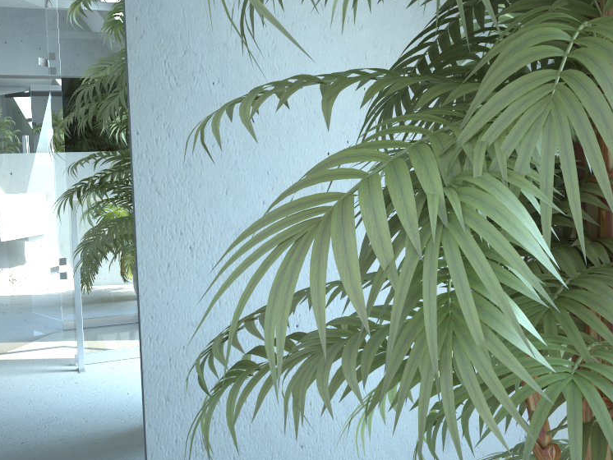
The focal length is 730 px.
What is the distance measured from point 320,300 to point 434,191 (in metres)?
0.12

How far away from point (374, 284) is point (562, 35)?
27 centimetres

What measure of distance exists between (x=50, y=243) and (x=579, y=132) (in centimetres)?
134

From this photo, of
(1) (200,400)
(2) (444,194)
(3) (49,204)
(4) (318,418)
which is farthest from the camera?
(4) (318,418)

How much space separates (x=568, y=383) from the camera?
0.55 metres

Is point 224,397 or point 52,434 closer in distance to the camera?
point 52,434

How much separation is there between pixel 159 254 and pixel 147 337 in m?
0.19

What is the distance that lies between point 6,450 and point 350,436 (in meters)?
0.82

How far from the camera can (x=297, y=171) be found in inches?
71.1

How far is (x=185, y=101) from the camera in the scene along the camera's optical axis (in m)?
1.69

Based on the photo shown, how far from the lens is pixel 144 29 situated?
1.65m

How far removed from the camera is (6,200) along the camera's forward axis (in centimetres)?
158

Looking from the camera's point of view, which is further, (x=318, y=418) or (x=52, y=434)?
(x=318, y=418)

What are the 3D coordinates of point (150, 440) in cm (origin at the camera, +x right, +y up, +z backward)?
(-36, -49, -171)

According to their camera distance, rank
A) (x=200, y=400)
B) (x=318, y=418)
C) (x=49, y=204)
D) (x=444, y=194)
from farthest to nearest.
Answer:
1. (x=318, y=418)
2. (x=200, y=400)
3. (x=49, y=204)
4. (x=444, y=194)

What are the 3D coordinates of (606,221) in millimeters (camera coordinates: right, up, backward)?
(317, 9, -763)

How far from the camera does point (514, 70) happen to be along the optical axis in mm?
564

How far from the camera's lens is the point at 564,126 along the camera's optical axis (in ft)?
1.74

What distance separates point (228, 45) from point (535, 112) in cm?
128

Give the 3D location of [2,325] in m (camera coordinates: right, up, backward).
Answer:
(-0.65, -0.21, -1.59)

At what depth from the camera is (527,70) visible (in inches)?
46.1

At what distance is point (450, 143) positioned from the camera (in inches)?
22.7

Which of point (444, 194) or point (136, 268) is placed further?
point (136, 268)
